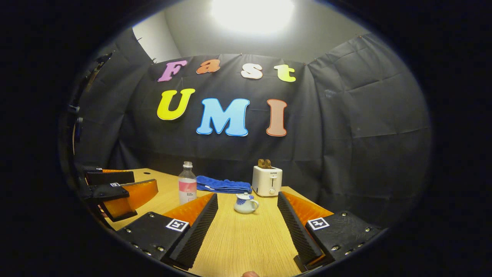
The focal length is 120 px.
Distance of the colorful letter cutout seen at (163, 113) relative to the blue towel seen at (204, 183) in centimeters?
65.6

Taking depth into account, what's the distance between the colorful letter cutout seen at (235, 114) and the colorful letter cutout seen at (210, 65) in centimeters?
66.0

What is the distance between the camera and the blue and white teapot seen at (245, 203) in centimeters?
36.8

